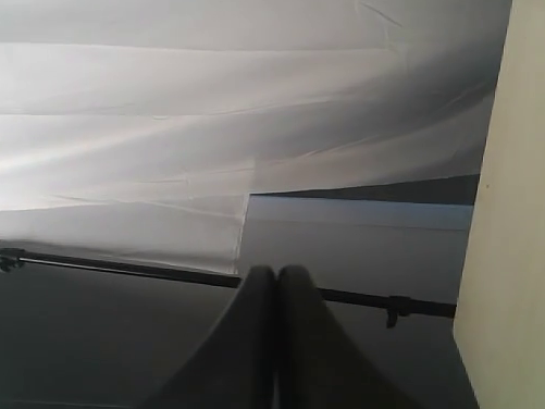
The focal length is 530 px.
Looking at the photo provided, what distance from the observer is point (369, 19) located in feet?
2.502

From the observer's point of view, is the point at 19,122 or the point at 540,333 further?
the point at 19,122

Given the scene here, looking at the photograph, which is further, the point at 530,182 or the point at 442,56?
the point at 442,56

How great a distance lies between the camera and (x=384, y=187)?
106.2 centimetres

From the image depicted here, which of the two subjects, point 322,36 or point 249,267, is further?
point 249,267

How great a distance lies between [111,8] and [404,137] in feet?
1.686

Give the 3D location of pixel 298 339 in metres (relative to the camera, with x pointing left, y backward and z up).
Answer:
(-0.004, -0.087, -0.021)

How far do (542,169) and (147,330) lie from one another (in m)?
0.712

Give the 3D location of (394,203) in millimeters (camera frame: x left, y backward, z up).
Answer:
(-253, -1118, 2)

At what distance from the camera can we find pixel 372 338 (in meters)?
0.960

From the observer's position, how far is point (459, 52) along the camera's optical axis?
0.801 m

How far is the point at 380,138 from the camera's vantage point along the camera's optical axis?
0.910 meters

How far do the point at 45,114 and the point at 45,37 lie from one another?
131mm

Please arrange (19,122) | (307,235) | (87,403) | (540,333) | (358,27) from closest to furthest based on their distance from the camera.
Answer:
(540,333)
(358,27)
(19,122)
(87,403)
(307,235)

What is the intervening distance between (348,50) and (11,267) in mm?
701

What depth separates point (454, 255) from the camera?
116.4cm

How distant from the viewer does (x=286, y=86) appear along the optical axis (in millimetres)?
831

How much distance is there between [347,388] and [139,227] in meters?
0.958

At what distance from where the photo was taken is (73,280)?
0.975 meters

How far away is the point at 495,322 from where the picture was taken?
2.093ft

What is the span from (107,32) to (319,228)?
58.1cm

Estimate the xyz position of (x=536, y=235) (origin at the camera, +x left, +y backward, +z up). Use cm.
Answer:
(-25.8, -53.1, -3.0)

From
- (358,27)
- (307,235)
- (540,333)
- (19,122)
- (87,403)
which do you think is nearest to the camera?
(540,333)
